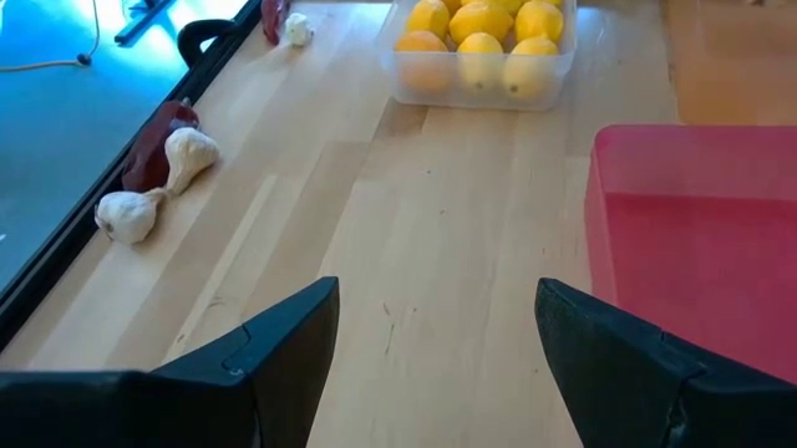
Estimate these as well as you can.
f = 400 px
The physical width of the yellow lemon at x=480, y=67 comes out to 3.8 cm.
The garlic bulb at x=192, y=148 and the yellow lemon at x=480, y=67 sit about 28.6 cm from each other.
